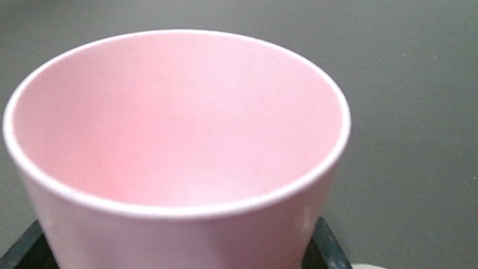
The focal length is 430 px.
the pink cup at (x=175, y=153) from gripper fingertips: 4.6 cm.
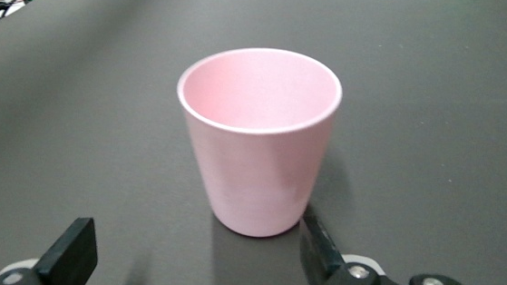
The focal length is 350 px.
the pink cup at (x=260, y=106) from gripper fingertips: 8.3 cm.
